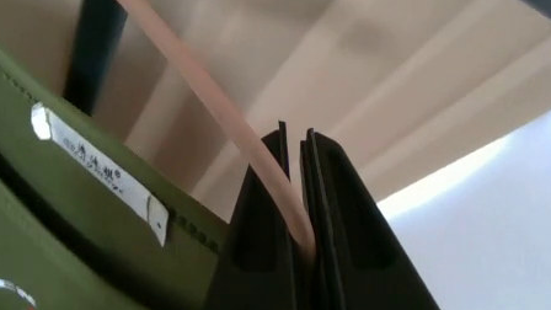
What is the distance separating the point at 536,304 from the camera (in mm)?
791

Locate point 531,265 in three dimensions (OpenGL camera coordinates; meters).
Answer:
(0.515, -0.221, -0.799)

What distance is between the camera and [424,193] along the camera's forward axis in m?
0.984

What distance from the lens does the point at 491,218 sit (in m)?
0.861

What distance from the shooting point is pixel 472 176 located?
890 millimetres

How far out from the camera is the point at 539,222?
0.788m

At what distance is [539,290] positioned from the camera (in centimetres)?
78.7

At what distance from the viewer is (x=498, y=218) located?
84.9cm

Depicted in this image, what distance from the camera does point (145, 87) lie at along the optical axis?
2.046 ft

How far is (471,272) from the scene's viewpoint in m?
0.895

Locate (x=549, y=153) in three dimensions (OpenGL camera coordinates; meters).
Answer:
(0.528, 0.004, -0.773)
